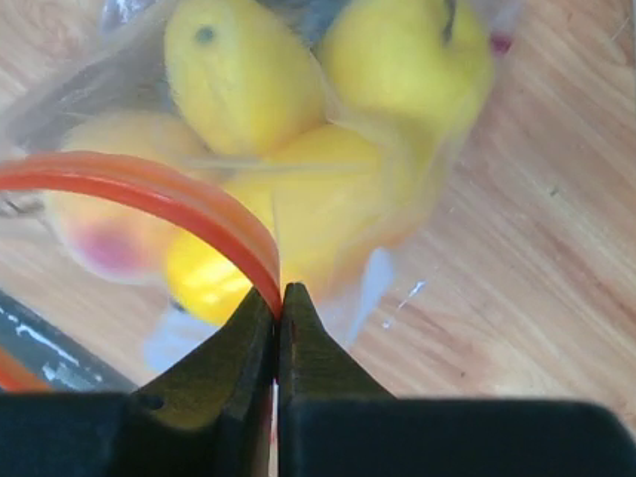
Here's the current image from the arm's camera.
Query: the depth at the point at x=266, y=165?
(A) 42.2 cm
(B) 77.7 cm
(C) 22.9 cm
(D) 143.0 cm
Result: (C) 22.9 cm
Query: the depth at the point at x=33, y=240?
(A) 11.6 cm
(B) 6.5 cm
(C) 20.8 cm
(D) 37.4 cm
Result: (D) 37.4 cm
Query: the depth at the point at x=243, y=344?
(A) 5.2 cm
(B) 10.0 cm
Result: (B) 10.0 cm
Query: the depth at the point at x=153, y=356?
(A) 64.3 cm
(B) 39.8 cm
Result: (B) 39.8 cm
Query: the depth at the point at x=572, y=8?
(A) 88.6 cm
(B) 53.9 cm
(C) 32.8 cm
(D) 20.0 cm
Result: (C) 32.8 cm
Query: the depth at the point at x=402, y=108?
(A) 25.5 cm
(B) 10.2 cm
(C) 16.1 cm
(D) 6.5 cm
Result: (A) 25.5 cm
